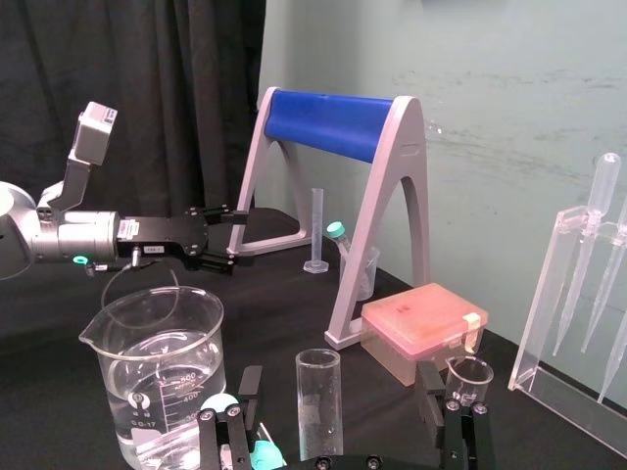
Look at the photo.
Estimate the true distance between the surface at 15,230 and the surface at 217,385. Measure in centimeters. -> 26.7 centimeters
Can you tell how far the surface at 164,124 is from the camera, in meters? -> 1.029 meters
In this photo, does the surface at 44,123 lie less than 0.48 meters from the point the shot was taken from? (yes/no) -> no
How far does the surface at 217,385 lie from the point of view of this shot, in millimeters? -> 295 millimeters
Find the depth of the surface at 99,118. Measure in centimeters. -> 33.3 centimeters
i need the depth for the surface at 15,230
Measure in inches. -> 14.9 inches
